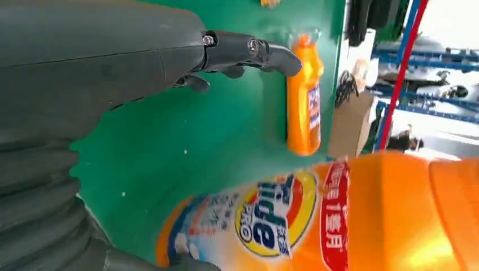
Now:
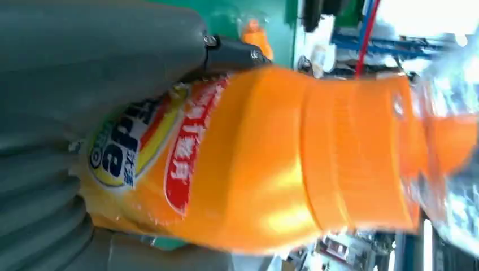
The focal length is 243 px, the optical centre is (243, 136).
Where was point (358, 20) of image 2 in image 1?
[399, 33]
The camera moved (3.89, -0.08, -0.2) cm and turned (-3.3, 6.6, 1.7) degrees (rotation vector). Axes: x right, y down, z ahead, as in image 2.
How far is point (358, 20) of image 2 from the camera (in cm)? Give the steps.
Match in image 1: (399, 33)
Lens distortion: small
Corrected for the turn = (399, 33) rotated by (3.3, -6.6, -1.7) degrees = (362, 19)
Shift in x = 362 - 358 = 4 px, too small to triangulate
Depth by eye ~ 192.6 cm
